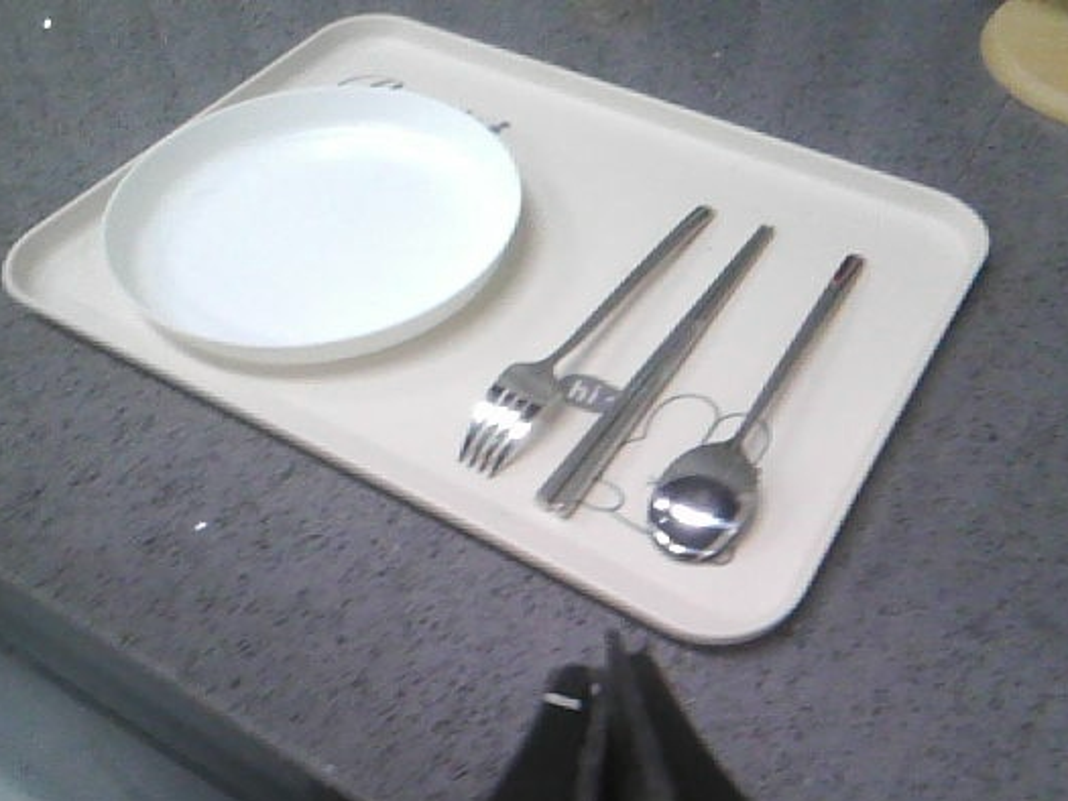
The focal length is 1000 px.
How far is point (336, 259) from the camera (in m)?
0.455
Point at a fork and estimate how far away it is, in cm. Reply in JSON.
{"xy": [527, 387], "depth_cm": 39.4}
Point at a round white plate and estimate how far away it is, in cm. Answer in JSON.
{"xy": [310, 224], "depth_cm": 47.0}
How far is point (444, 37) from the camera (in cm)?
56.1
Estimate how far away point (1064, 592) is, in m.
0.352
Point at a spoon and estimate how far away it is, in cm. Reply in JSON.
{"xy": [704, 497], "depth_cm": 36.5}
